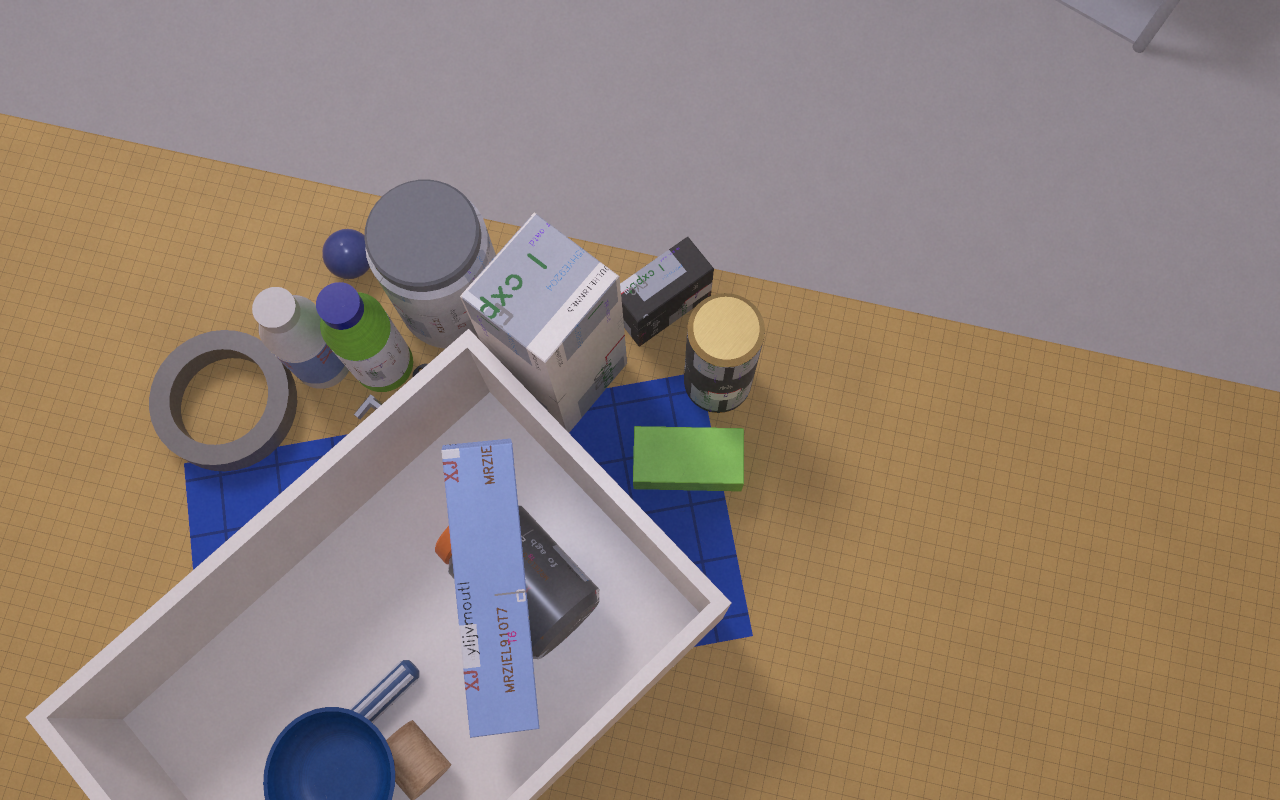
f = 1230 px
How distant is the can at pixel (722, 351) from the jar at pixel (428, 256) (centimetres)? Round it.

21 centimeters

Estimate how far from the lens the jar at pixel (428, 256) is. Measure in centimetres. Round it.

85 centimeters

Estimate the real-world distance between the box at pixel (665, 290) and point (459, 536). Measure in centimetres. Round it.

25 centimeters

How much distance separates the camera from the can at pixel (722, 351) (centimetres)? Round it.

83 centimeters

Depth-wise, which is further back, point (1270, 431) or point (459, 536)?

point (1270, 431)

